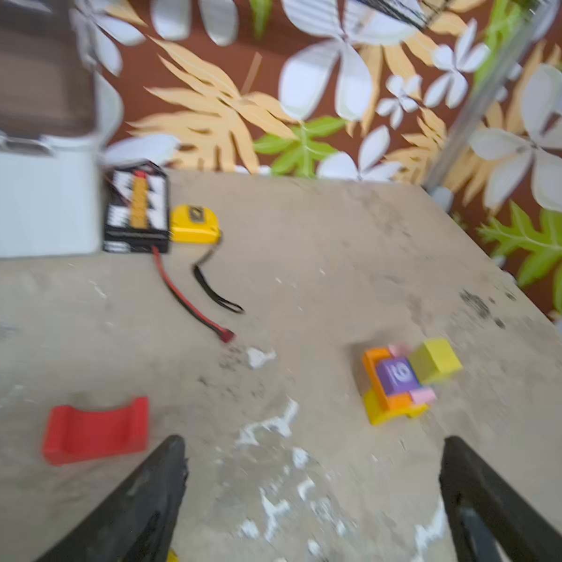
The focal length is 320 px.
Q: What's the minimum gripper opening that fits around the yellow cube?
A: Approximately 0.041 metres
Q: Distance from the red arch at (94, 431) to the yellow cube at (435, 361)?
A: Approximately 0.280 metres
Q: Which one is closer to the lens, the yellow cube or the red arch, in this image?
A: The red arch
